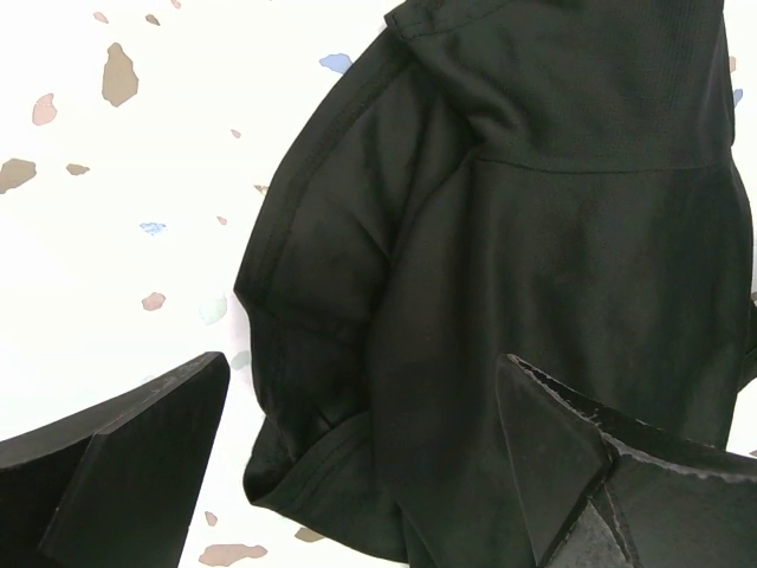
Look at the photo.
Find the depth of the black cloth at (513, 182).
Answer: Close to 17.7 cm.
Is the gripper's aim off the black cloth at (513, 182) by no more than 3 cm? Yes or no?
Answer: no
